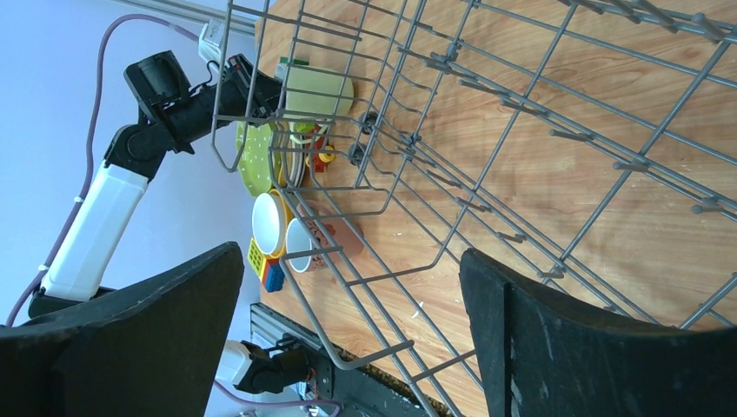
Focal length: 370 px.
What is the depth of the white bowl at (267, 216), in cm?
67.2
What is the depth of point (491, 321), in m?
0.110
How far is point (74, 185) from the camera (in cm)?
75.3
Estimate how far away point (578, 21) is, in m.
0.333
